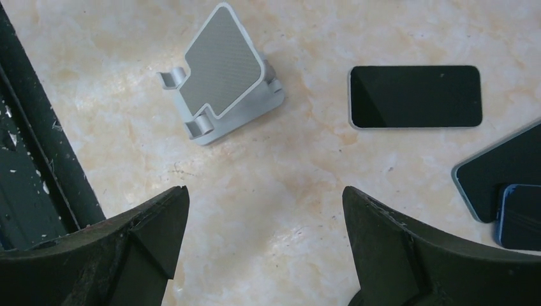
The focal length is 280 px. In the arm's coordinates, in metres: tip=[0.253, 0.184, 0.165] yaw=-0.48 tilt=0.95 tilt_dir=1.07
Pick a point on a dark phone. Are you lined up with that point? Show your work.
Dark phone: pixel (402, 95)
Spot straight below the gripper: (260, 185)
Gap right in the picture: about 0.156 m
Gap up in the picture: about 0.099 m
Picture right, in the arm's axes = (cos(yaw), sin(yaw)) = (cos(-0.48), sin(-0.48)) = (0.887, -0.462)
Picture up, in the arm's axes = (-sin(yaw), cos(yaw)) = (0.462, 0.887)
Move = gap right * picture right + gap up * picture up = 0.156 * (0.887, -0.462) + 0.099 * (0.462, 0.887) = (0.184, 0.016) m
New position = tip + move = (0.253, 0.184) + (0.184, 0.016) = (0.437, 0.200) m
Length of the move = sqrt(0.184^2 + 0.016^2) = 0.185 m
Lined up (within 0.02 m)? 0.185 >= 0.02, so no
